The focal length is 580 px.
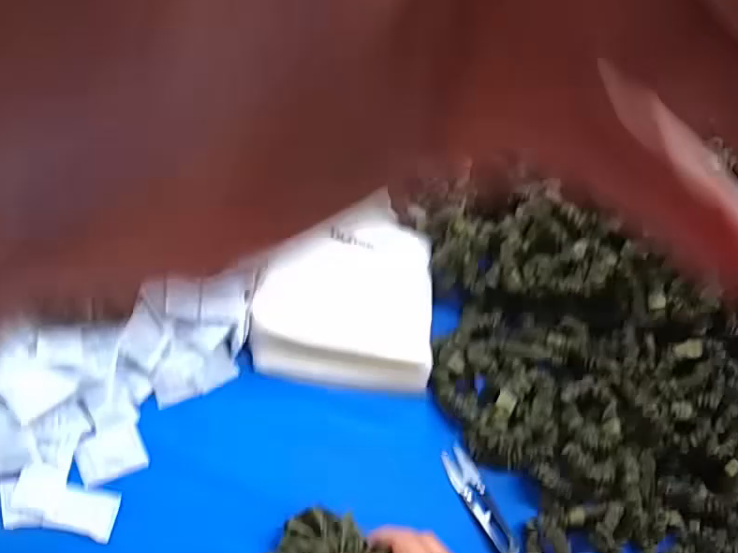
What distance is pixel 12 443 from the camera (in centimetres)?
31.6

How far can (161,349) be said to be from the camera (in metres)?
0.398

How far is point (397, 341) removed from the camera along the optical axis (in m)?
0.452

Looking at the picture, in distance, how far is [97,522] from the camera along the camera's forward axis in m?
0.322

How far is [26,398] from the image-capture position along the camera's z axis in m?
0.334

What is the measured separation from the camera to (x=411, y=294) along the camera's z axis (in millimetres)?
475

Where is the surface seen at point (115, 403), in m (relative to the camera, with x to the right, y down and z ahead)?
(-0.178, 0.091, 0.374)

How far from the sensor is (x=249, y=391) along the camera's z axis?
42.4cm

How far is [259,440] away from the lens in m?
0.402

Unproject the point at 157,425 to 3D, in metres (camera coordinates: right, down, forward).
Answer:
(-0.148, 0.107, 0.381)

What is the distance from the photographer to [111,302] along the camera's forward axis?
368mm

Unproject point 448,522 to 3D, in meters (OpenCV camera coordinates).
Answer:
(0.066, 0.186, 0.410)
